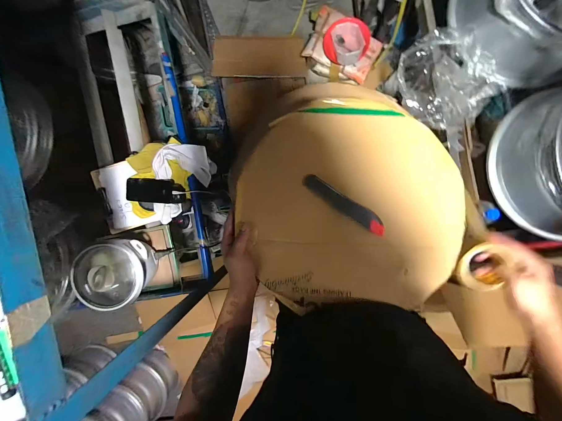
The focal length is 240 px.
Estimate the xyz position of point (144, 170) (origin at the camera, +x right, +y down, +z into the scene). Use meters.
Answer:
(-0.467, -0.137, 0.829)

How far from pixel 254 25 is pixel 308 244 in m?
1.684

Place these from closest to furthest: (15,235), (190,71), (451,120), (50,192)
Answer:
(15,235)
(451,120)
(50,192)
(190,71)

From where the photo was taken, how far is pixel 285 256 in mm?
452

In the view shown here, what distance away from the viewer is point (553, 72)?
0.668 meters

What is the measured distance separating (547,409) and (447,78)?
0.801m

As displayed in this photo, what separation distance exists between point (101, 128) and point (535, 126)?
136.0cm

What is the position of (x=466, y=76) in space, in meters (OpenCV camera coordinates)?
(0.555, -0.402, 0.724)

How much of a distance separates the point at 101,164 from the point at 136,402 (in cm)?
134.1

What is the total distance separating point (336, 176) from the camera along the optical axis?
46.1 centimetres

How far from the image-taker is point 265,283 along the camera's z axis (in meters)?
0.447

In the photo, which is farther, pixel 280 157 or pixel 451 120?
pixel 451 120

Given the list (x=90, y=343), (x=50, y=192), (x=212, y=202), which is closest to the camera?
(x=50, y=192)

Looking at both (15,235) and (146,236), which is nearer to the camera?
(15,235)

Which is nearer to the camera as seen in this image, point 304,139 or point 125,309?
point 304,139

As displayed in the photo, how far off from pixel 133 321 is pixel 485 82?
2.494 m

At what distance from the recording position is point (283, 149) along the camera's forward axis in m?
0.458

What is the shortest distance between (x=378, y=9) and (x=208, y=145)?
1120 mm

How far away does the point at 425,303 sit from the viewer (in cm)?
123.4

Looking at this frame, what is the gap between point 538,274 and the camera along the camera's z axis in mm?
419

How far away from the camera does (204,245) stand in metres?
0.851

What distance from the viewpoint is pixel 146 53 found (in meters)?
1.481

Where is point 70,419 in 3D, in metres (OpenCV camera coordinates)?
(-0.296, 0.295, 0.340)
